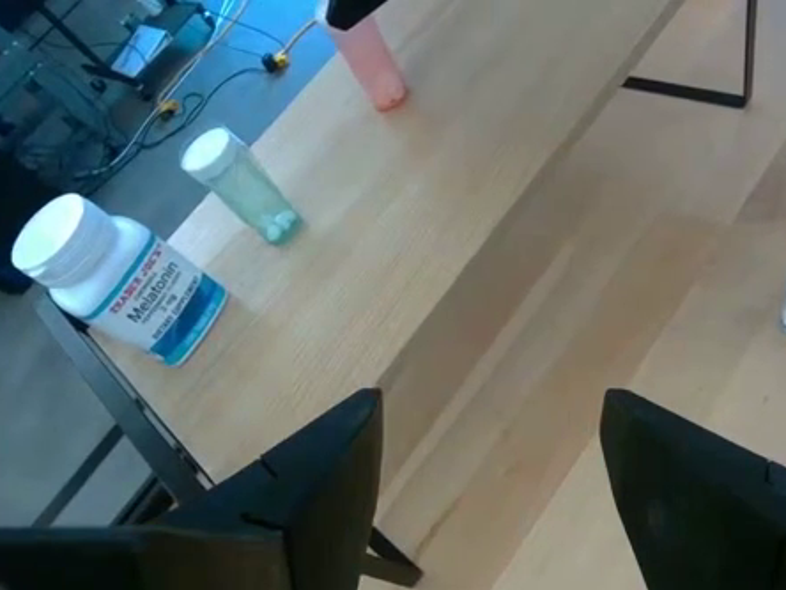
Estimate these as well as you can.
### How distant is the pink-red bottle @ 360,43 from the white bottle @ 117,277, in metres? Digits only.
0.166

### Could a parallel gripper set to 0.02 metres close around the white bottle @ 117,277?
No

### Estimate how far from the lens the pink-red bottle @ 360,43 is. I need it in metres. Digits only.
0.295

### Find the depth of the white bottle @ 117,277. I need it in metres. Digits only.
0.251

